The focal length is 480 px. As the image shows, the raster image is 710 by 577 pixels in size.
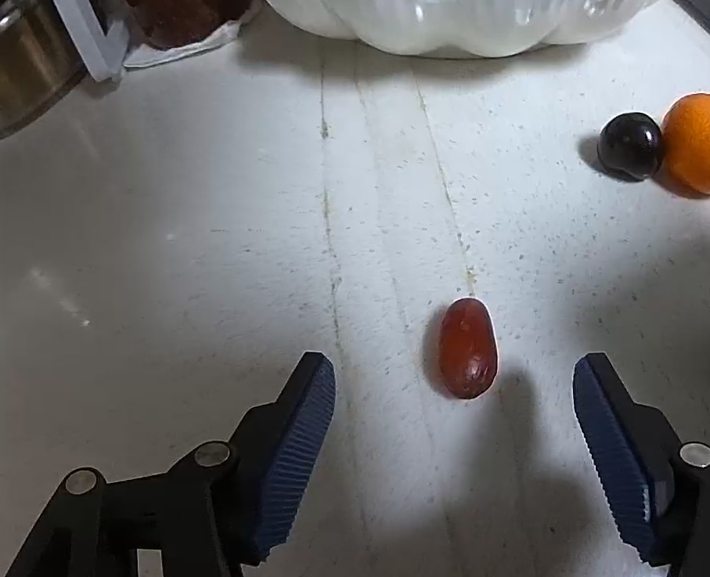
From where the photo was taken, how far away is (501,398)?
0.14 meters

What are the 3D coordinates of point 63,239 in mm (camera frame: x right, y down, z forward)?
(-157, -21, 221)

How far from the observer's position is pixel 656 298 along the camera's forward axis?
14.8cm

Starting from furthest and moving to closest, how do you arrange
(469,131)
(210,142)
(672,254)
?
(210,142)
(469,131)
(672,254)

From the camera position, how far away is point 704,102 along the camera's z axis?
146 mm

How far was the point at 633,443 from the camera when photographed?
0.07 meters

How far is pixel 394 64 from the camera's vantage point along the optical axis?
238mm

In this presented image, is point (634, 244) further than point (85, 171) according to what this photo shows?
No

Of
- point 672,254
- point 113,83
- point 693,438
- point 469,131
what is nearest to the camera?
point 693,438

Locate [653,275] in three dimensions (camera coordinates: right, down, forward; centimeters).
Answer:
(10.9, -0.3, 15.2)

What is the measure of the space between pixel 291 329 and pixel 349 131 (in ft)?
0.33

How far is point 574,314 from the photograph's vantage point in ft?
0.50

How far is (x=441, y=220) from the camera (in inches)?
7.17

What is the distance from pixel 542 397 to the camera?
142 mm

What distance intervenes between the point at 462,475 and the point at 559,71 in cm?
20.3

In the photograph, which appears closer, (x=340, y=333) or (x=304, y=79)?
(x=340, y=333)

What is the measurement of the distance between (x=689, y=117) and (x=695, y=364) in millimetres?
99

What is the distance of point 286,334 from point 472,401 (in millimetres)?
68

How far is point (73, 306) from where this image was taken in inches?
7.77

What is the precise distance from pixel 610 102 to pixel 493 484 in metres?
0.18

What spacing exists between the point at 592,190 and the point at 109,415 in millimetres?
214

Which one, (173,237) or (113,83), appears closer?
(173,237)

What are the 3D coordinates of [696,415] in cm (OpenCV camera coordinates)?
(10.8, 4.6, 12.5)
